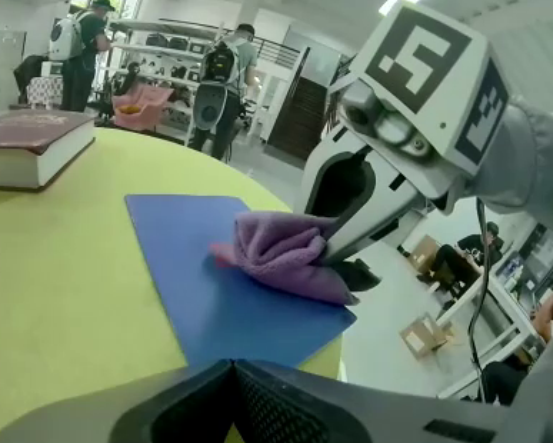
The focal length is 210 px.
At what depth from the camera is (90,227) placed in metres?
0.135

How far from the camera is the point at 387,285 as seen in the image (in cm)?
254.8

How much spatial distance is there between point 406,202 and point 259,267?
0.372 ft

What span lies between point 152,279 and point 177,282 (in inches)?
0.72

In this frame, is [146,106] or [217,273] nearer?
[217,273]

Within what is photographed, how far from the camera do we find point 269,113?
504.4cm

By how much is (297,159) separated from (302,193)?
5268 millimetres

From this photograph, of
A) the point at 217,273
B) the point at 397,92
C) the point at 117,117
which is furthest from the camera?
the point at 117,117

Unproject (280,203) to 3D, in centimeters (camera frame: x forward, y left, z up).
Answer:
(37.6, -0.8, 3.1)

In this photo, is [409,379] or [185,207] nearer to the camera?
[185,207]

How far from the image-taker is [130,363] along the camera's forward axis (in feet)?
0.246

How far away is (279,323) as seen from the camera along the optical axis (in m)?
0.146

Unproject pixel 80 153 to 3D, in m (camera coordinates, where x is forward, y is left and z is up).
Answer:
(0.235, 0.277, 0.113)

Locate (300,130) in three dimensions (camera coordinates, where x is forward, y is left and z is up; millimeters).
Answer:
(5306, -634, 2226)

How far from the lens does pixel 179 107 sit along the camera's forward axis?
3276 millimetres

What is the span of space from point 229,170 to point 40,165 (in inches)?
12.69

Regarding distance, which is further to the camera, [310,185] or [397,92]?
[310,185]

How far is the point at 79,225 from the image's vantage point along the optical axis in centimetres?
13.1

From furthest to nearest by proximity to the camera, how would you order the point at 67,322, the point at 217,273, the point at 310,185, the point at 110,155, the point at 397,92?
the point at 110,155 → the point at 310,185 → the point at 217,273 → the point at 397,92 → the point at 67,322

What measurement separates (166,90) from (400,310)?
170.19 inches

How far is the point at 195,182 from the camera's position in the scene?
300 mm

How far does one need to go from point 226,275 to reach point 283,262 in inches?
1.83

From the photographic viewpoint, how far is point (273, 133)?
17.531 ft
